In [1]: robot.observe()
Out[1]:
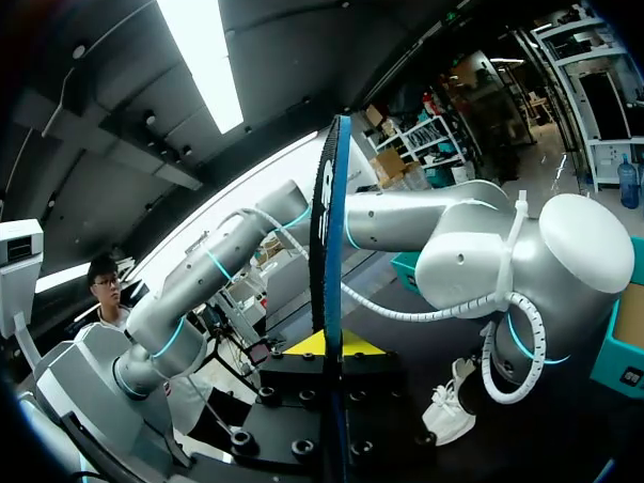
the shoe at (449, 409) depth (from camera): 28 centimetres.
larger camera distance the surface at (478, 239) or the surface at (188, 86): The surface at (188, 86).
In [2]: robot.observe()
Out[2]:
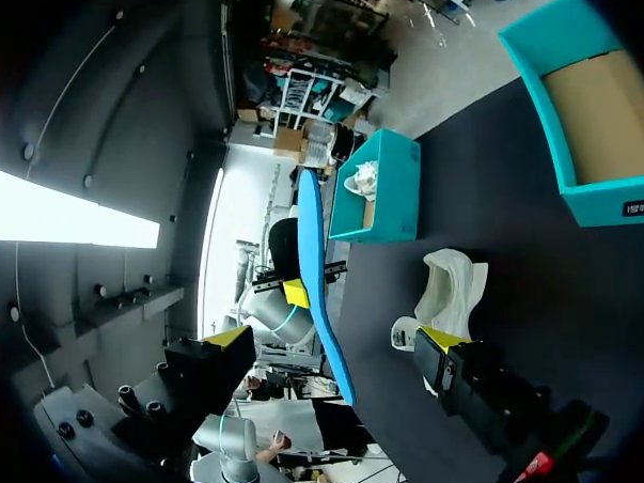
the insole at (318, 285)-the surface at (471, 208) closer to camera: The insole at (318, 285).
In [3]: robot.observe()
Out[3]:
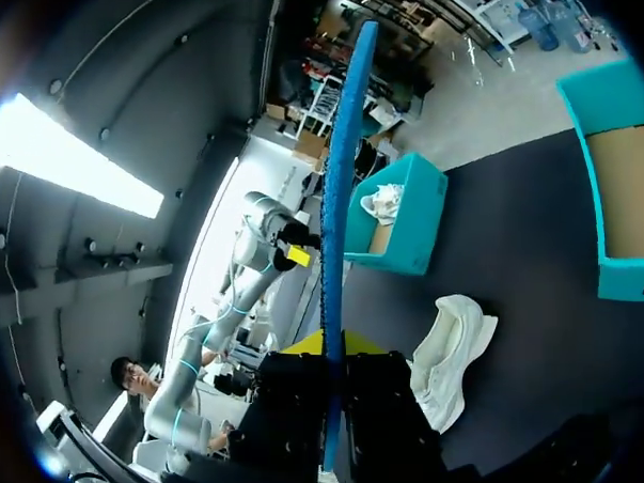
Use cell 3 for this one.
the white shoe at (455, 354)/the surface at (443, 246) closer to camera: The white shoe at (455, 354).
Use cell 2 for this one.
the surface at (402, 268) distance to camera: 61 centimetres.
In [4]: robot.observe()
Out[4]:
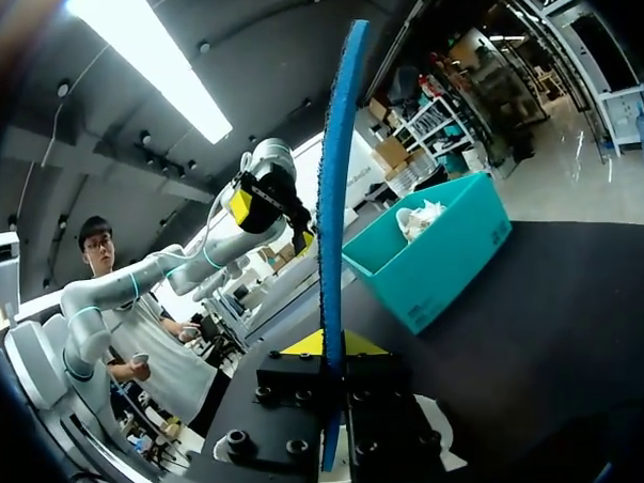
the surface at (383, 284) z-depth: 32 centimetres.
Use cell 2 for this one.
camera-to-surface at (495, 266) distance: 31 centimetres.
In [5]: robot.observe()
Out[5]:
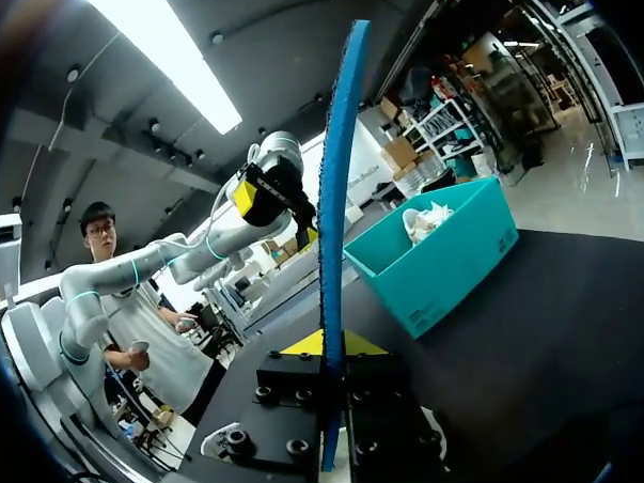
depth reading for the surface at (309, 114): 453 centimetres.
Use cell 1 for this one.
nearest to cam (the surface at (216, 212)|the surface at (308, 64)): The surface at (308, 64).
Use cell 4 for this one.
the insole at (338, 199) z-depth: 7 centimetres.
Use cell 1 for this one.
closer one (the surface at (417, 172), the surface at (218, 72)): The surface at (218, 72).
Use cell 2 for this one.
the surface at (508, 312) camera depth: 26 centimetres.
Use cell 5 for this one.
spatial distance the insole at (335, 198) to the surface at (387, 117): 545 centimetres.
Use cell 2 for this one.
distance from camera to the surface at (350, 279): 96 centimetres.
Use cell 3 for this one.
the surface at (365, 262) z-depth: 69 centimetres.
